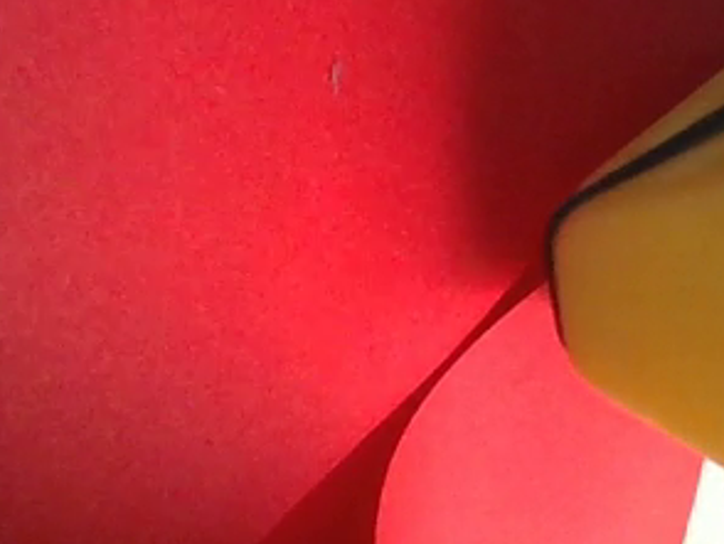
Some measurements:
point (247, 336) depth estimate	0.08 m
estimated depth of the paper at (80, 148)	0.07 m
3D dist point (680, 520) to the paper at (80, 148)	0.08 m
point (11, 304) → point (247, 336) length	0.02 m
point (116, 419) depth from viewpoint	0.07 m
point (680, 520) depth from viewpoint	0.11 m
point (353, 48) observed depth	0.08 m
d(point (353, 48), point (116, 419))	0.04 m
